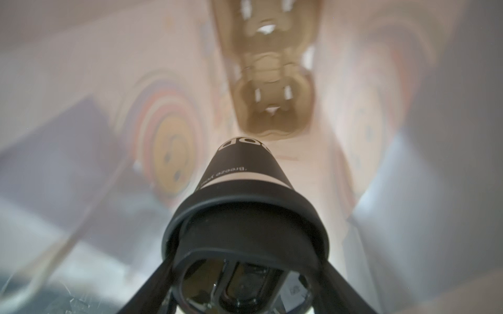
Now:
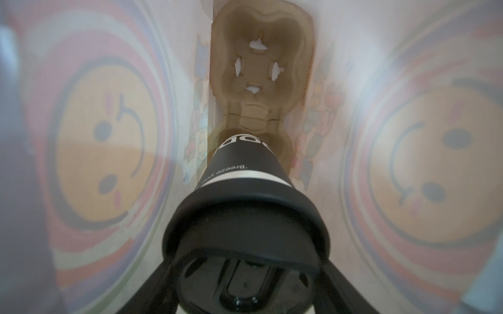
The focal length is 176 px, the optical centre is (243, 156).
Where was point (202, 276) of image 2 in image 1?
on the gripper
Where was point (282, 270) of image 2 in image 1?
on the gripper
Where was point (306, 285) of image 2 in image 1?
on the gripper
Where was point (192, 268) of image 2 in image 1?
on the gripper
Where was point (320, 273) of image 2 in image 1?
on the gripper
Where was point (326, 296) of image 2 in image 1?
on the gripper
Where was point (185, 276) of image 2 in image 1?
on the gripper
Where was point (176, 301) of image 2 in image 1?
on the gripper
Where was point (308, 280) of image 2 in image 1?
on the gripper
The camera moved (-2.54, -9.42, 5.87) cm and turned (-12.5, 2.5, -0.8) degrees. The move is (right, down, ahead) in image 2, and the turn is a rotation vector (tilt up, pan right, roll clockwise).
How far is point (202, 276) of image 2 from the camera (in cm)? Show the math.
Match in image 1: it moves with the camera, so can't triangulate
Depth by eye ≈ 7.0 cm
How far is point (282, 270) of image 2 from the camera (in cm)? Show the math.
Match in image 1: it moves with the camera, so can't triangulate
Depth by eye ≈ 6.7 cm
